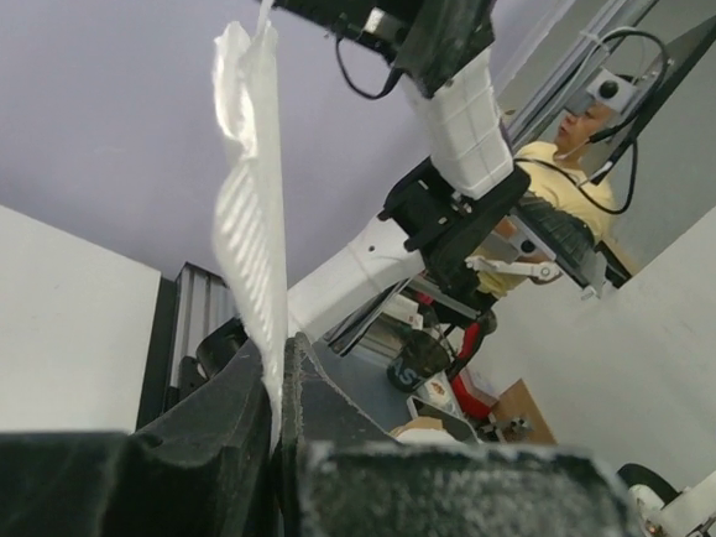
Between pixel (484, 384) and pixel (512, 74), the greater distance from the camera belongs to pixel (484, 384).
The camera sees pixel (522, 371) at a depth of 2.8 m.
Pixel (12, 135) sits 0.7 m from the camera.
